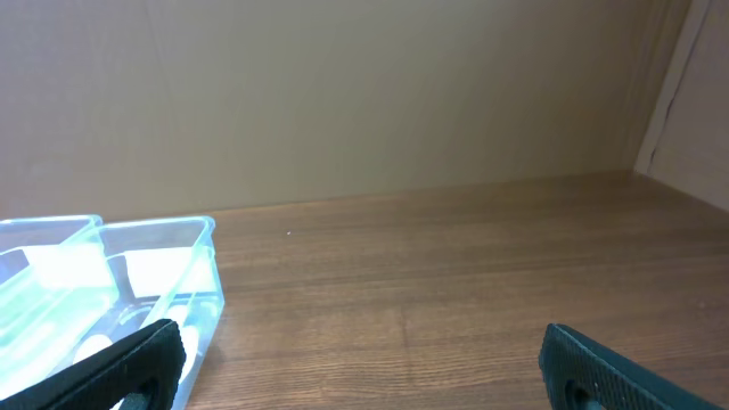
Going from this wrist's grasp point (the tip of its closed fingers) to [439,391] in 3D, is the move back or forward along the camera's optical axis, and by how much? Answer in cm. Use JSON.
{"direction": "forward", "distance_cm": 19.5}

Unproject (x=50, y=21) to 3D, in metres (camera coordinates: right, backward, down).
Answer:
(-0.407, -0.481, -0.240)

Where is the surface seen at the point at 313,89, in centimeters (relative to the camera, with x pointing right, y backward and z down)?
(-7.0, -55.1, -17.0)

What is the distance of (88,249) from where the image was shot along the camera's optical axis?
363 mm

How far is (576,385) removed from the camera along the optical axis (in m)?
0.080

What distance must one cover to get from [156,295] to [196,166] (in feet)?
0.799

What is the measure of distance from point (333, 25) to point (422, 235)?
1.038ft

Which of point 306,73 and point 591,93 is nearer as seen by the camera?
point 306,73

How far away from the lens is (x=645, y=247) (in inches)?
17.49

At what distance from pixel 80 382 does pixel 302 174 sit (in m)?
0.555

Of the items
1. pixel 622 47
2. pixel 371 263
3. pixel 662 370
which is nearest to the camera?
pixel 662 370

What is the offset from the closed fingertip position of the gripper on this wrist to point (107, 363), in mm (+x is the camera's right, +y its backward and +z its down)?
(-47, 26, -5)

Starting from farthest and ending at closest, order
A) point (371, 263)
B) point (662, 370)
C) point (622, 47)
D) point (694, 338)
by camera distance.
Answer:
point (622, 47) → point (371, 263) → point (694, 338) → point (662, 370)

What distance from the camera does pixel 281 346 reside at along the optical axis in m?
0.342

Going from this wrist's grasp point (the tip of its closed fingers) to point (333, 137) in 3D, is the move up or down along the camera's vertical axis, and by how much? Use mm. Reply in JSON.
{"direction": "up", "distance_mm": 140}

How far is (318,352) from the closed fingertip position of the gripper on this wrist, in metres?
0.262

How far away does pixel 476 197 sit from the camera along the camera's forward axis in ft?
1.971

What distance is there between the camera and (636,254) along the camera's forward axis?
0.434 metres

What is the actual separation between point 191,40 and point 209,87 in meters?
0.064

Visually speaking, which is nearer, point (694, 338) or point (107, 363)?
point (107, 363)

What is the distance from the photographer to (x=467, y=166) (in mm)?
630

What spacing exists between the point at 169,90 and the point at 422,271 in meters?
0.437

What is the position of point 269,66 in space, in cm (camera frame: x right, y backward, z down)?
(-13.2, -53.0, -19.7)

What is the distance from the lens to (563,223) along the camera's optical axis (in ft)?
1.665

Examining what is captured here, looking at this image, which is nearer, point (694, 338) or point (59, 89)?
point (694, 338)

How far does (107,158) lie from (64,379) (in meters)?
0.619

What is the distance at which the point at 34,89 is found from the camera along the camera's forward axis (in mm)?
516
